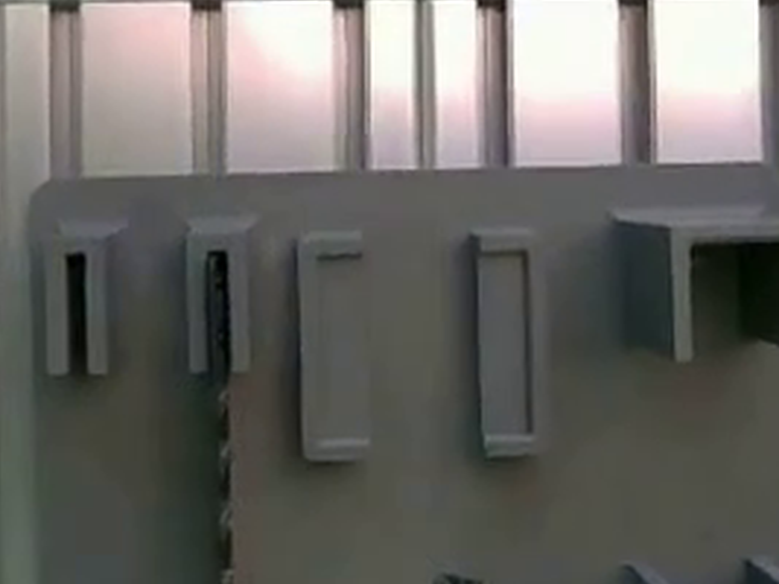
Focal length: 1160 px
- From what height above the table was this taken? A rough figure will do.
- approximately 0.32 meters
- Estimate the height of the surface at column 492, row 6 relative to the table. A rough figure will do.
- approximately 0.00 meters
